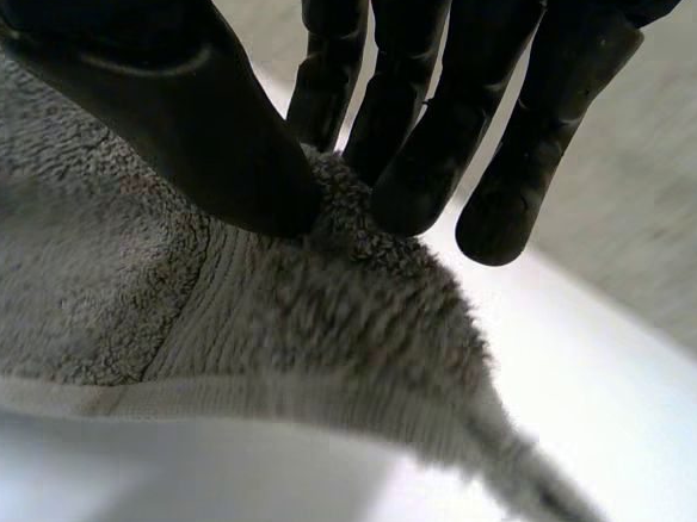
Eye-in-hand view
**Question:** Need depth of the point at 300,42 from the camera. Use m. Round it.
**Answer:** About 0.74m.

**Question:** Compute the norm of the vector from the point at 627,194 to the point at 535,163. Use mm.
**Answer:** Looks like 576mm.

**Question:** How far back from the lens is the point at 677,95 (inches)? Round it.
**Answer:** About 22in.

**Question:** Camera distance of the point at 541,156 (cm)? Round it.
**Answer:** 11cm or so.

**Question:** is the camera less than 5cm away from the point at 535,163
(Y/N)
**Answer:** N

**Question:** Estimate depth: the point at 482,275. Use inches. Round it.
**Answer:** About 18in.

